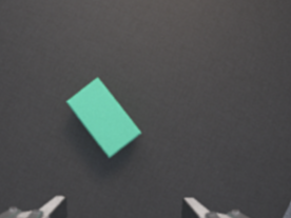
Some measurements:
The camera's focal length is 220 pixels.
The scene depth at the block near (104, 117) is 0.205 m.
The z-distance from the camera to the surface at (170, 202) is 0.232 m.
In camera coordinates, the surface at (129, 74) has a depth of 0.241 m.
The camera sees the surface at (79, 17) at a depth of 0.243 m.
